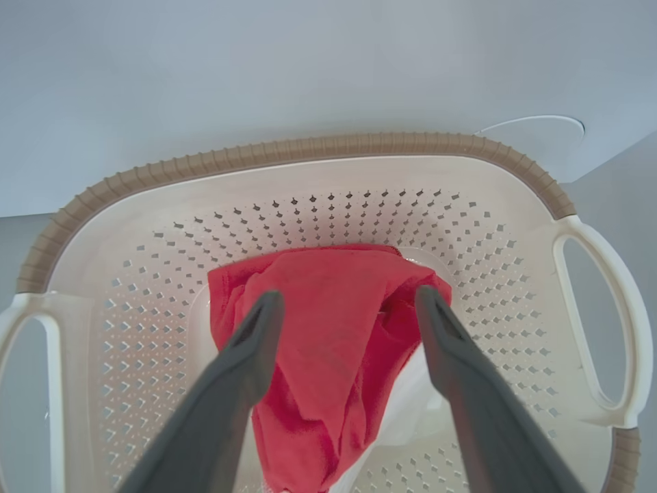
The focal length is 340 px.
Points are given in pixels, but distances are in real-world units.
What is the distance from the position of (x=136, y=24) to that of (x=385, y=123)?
0.145m

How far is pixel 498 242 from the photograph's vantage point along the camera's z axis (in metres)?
0.190

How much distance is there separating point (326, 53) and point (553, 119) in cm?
18.3

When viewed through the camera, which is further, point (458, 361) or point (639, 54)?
point (639, 54)

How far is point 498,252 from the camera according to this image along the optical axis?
192mm

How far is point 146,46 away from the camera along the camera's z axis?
16.0 cm

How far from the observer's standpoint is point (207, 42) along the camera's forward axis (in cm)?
16.0

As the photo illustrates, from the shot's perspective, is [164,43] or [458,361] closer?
[458,361]

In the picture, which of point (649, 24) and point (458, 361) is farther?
point (649, 24)

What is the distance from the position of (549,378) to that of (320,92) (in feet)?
0.662

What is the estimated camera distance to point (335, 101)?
205mm

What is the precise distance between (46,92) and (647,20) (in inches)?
12.23

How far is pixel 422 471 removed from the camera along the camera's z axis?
204mm

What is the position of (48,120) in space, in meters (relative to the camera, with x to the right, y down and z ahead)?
(-0.158, -0.071, 0.201)

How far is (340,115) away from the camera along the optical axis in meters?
0.218

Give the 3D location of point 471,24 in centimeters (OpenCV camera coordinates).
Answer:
(6.9, -10.8, 15.8)

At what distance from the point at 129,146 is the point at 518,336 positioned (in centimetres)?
27.1

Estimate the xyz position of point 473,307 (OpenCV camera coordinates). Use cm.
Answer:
(9.7, 4.1, 21.2)

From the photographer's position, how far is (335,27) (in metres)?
0.156

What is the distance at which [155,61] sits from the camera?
16.8cm

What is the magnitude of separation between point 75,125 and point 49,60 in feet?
0.173
